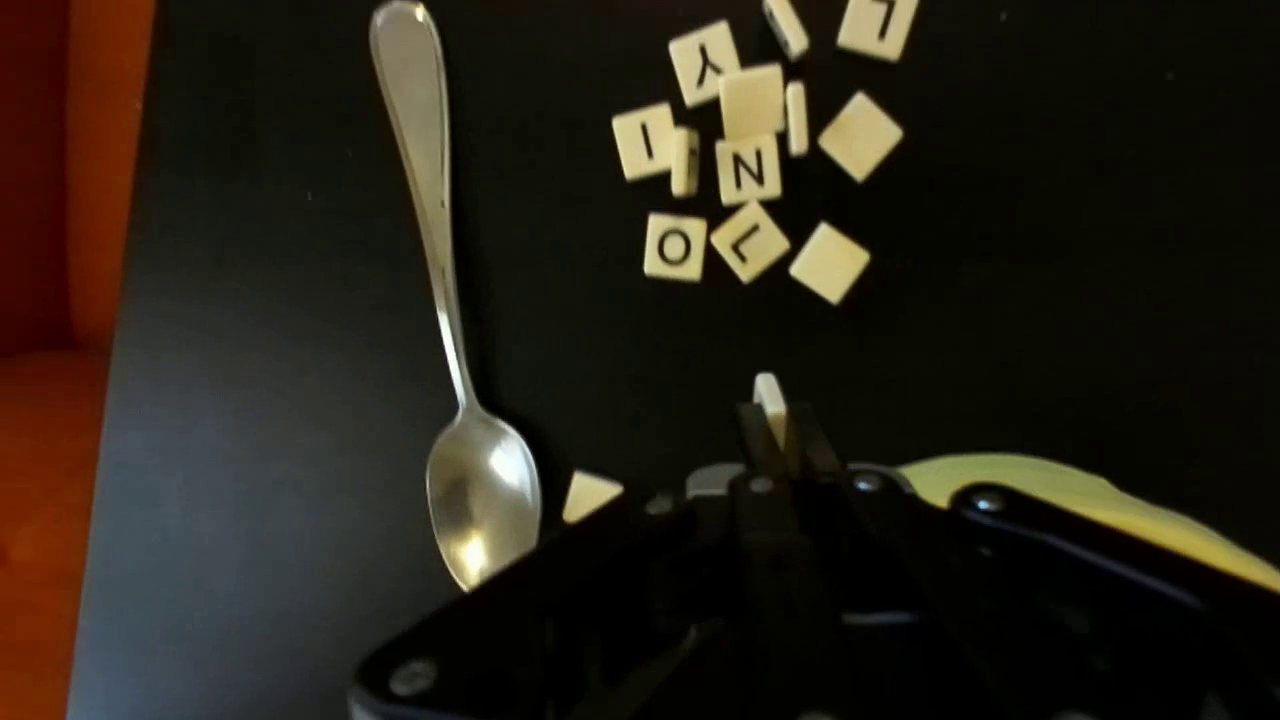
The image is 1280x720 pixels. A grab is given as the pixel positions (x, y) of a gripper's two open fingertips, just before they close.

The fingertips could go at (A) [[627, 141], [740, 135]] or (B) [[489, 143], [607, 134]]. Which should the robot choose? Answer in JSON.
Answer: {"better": "A", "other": "misses"}

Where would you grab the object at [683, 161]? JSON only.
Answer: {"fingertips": [[618, 162], [749, 166]]}

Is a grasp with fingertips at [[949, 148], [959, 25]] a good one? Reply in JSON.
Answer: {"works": false, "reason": "misses"}

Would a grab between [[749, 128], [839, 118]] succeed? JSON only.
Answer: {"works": true}

